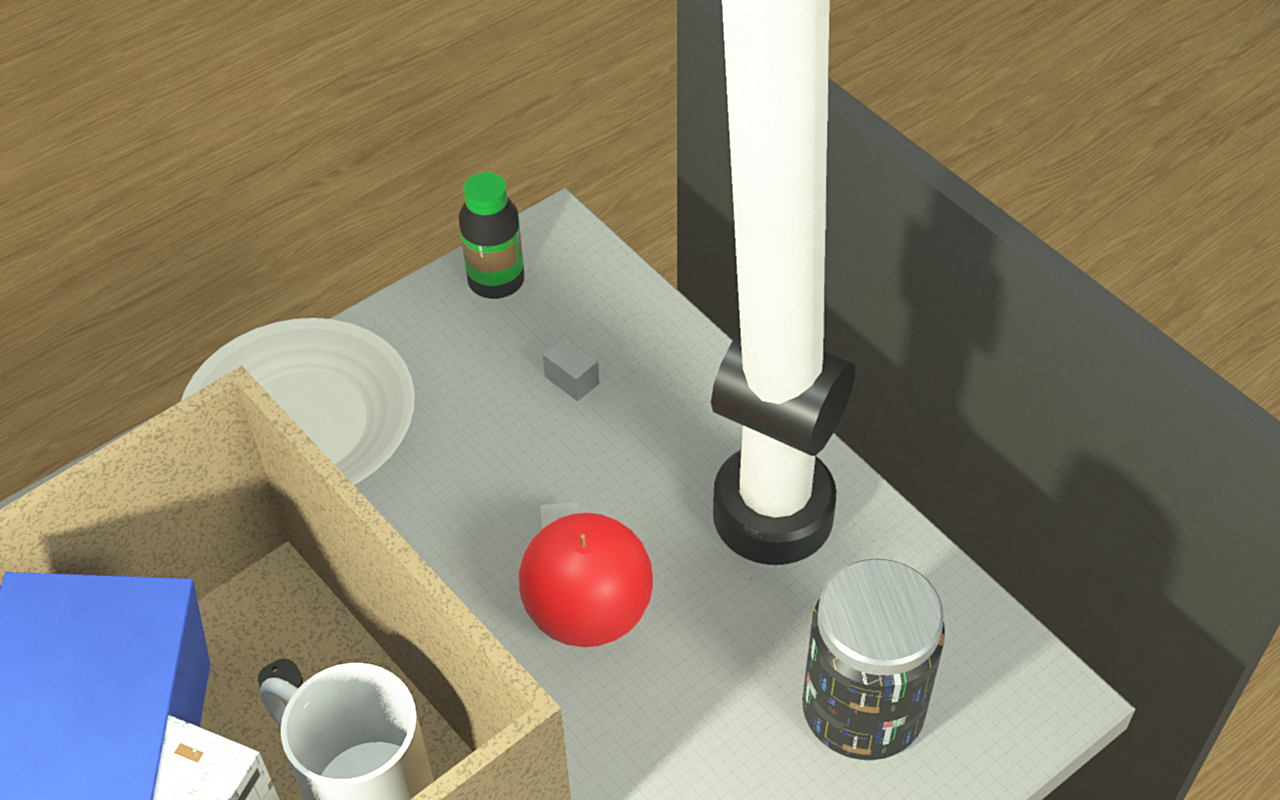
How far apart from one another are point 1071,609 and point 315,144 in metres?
1.354

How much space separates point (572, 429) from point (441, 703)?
0.784 ft

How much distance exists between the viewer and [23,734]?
844 millimetres

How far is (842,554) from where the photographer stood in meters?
1.103

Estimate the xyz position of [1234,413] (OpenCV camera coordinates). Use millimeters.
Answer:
(359, 8, 1012)

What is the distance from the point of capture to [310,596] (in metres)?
1.086

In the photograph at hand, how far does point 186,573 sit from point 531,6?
5.068 feet

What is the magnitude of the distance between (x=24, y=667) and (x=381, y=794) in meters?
0.201

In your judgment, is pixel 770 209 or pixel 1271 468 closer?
pixel 770 209

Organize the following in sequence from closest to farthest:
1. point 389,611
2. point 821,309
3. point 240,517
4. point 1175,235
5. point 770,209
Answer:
1. point 770,209
2. point 821,309
3. point 389,611
4. point 240,517
5. point 1175,235

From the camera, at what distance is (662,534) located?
1115 mm

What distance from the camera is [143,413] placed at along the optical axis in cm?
198.2

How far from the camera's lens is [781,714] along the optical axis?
1031mm

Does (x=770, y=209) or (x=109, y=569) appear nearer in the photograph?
(x=770, y=209)

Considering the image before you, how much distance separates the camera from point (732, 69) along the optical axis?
2.502ft

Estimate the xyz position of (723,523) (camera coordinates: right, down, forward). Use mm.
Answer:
(54, 80, 1090)

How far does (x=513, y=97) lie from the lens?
231.8cm
